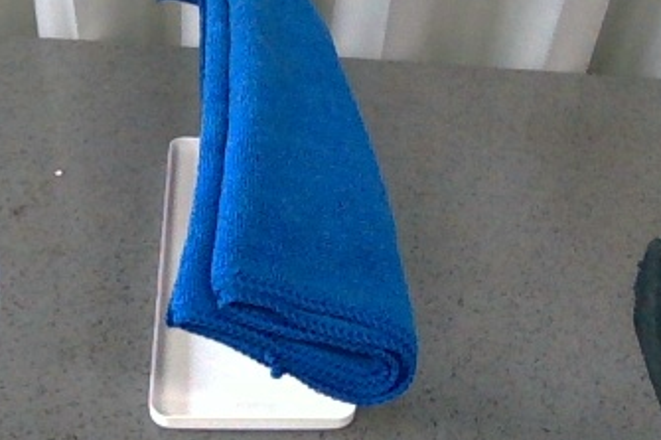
Which side of the frame, left or right, holds the white tray @ (204, 387)? Answer in JSON.
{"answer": "left"}
Of the two sideways gaps around the white tray @ (204, 387), is the gap to the left border the smaller one? Answer in JSON.
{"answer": "yes"}
